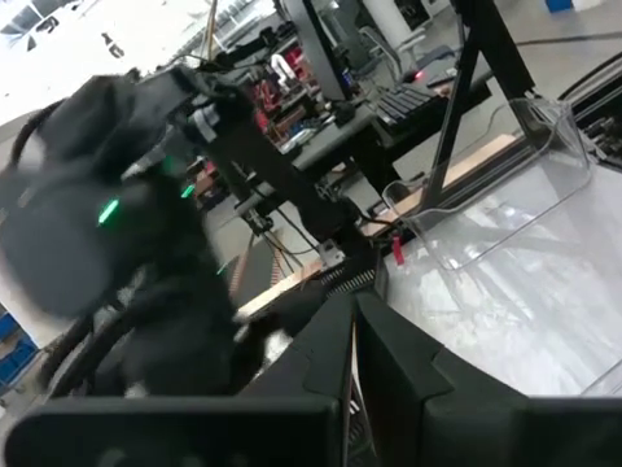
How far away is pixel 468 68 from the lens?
637 mm

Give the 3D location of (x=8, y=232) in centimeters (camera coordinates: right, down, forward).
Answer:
(-14.8, 0.0, 20.5)

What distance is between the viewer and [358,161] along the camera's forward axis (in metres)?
1.148

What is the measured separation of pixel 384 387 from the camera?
75 millimetres

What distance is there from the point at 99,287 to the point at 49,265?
0.98 inches

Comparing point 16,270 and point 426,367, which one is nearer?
point 426,367

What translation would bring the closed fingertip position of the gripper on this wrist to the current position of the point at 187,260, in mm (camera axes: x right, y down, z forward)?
(-91, -3, 164)

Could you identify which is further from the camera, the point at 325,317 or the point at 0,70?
the point at 0,70

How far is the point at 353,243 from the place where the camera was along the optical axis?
0.752m

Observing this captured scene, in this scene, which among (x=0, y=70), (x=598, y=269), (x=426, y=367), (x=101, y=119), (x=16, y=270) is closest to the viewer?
(x=426, y=367)

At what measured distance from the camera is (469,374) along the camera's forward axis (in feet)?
0.209

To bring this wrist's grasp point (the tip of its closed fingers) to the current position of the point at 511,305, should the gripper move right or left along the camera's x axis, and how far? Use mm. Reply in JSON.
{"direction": "right", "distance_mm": 212}

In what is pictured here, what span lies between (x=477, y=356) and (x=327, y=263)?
40.1 cm

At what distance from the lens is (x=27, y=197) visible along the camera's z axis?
0.204 metres

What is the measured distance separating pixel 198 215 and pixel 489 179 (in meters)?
0.529

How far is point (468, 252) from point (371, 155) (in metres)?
0.607

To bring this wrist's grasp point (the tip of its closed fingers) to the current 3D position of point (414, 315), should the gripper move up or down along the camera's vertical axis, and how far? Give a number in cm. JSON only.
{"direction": "down", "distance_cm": 9.0}

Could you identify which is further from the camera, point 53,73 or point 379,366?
point 53,73

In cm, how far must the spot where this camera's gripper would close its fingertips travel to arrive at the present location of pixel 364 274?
60.2

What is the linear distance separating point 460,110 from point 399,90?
769 mm

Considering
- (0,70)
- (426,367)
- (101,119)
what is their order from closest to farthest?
(426,367)
(101,119)
(0,70)

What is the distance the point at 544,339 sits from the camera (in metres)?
0.402

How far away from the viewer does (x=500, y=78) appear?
2.109 feet

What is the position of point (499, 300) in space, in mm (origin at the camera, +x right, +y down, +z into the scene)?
(217, 77, 480)

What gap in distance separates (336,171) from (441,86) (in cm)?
37.7

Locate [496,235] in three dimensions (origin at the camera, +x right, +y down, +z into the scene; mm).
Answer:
(259, 3, 581)

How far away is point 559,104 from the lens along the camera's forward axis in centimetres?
58.5
